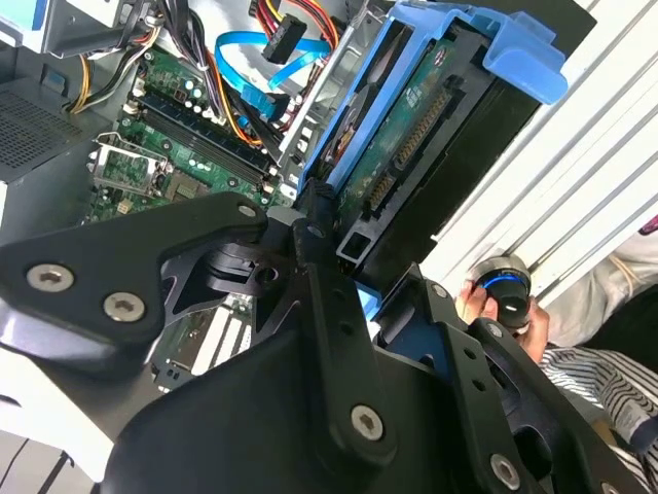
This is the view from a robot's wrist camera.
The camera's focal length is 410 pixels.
Question: Check: the point at (428, 168) nearer than 6 centimetres to camera? True or false?
Answer: False

Question: Is the distance from the camera to the point at (182, 246) smaller than the distance from the camera to the point at (431, 45)? True or false?
Answer: True

Question: Am I right that the point at (320, 358) is closer to the camera than the point at (515, 305), or not? True or false?
Answer: True

Question: What depth does the camera see the point at (305, 460) at? No need to be exact. Spell it out.
Answer: Six centimetres

Question: How far is the point at (537, 54) from me, looking through this camera? No need to be exact. Spell it out.
Answer: Ten centimetres

Question: The point at (515, 305) from the point at (182, 246), distance? No need to be exact. Spell it out.
Answer: Forty-five centimetres

